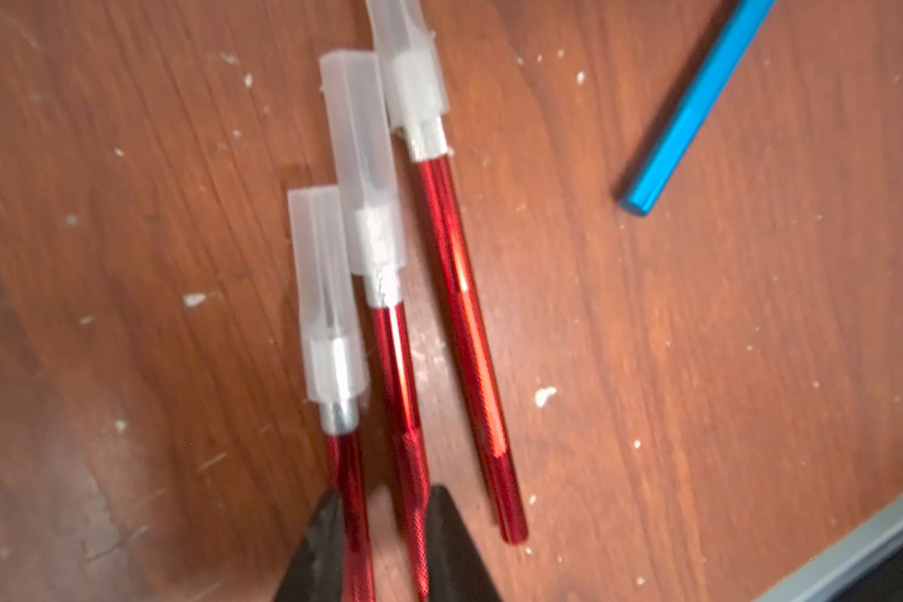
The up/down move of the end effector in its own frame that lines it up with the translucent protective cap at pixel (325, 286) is 0.038 metres up.
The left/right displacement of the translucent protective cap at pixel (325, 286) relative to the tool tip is 0.013 metres left.
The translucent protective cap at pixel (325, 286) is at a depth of 0.095 metres.
